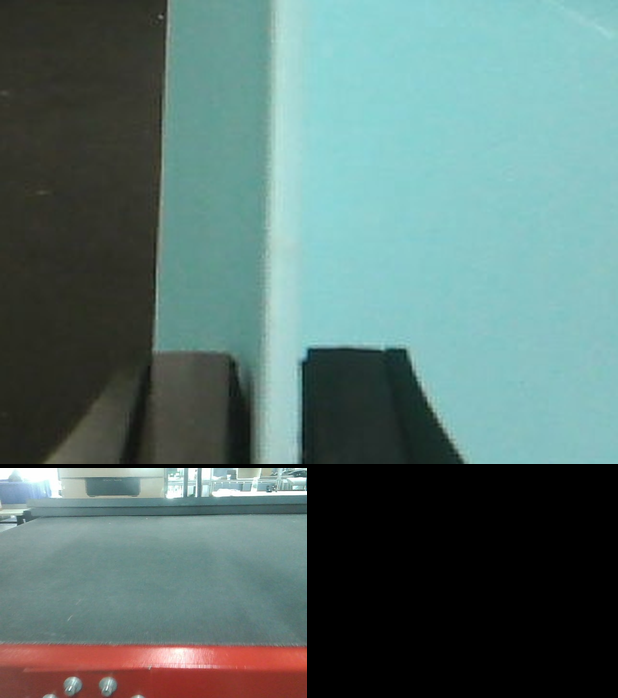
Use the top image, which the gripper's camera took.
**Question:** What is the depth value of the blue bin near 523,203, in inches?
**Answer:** 9.0

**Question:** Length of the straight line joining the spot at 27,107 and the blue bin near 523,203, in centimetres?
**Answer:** 58.1

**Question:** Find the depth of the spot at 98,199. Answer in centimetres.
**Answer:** 67.7

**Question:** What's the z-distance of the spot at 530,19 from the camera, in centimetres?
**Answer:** 24.1

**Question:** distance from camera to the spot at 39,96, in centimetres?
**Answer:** 74.6

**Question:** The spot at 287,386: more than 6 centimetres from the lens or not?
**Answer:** Yes.

